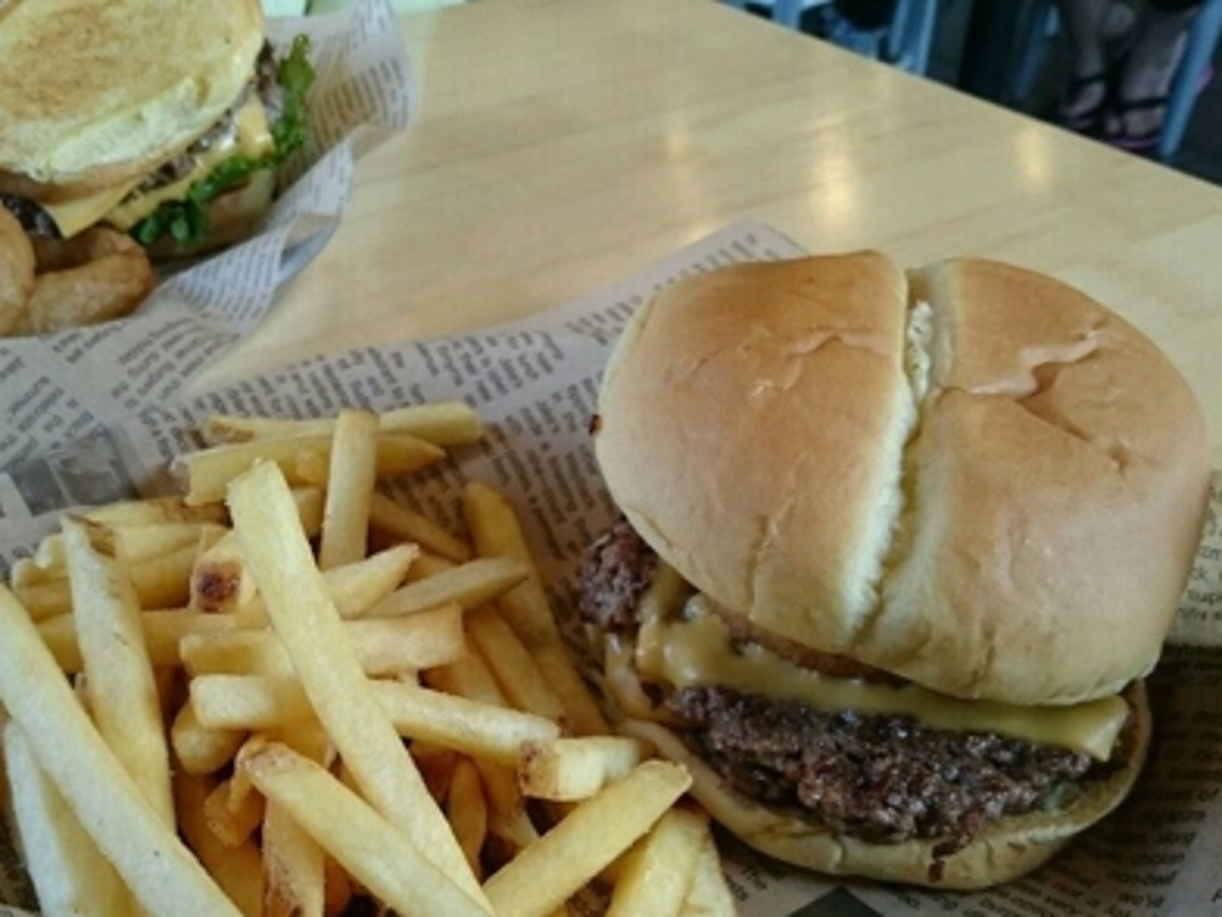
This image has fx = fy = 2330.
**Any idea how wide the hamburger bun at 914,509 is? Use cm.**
Something like 11.0 cm.

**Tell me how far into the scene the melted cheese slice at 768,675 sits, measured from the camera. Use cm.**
Roughly 41.2 cm from the viewpoint.

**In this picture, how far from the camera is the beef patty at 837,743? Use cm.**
Its depth is about 40.6 cm.

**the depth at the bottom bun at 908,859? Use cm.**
Depth: 40.9 cm.

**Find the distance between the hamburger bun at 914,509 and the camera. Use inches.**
The camera is 15.5 in from the hamburger bun at 914,509.

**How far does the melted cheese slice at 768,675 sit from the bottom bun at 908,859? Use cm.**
Close to 4.0 cm.

